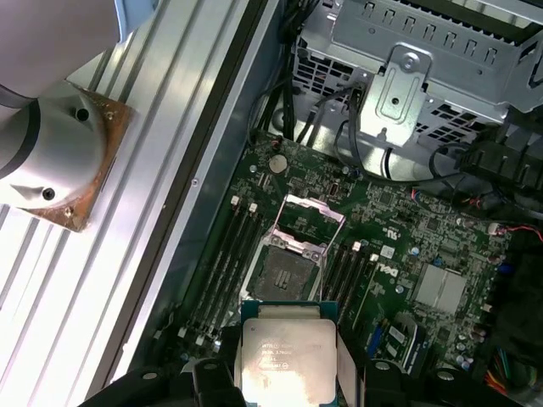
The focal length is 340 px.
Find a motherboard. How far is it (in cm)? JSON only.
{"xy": [304, 232], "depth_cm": 36.4}
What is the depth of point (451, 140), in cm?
36.0
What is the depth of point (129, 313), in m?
0.215
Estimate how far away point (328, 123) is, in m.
0.386
